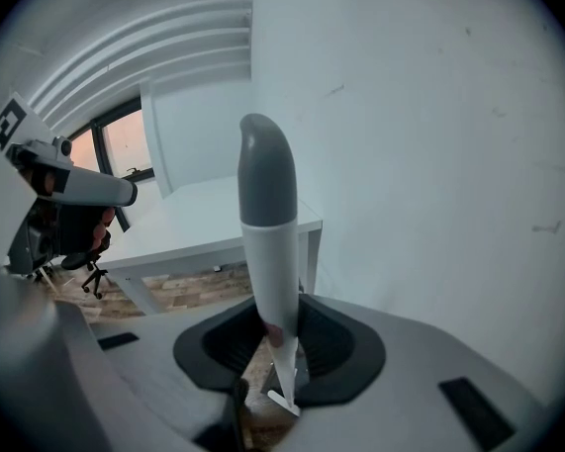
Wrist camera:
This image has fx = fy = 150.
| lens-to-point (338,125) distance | 202 mm. |
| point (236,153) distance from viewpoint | 1290 mm. |
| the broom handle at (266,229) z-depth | 62 mm. |
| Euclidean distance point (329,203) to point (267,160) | 261 mm. |
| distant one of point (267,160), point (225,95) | Point (225,95). |
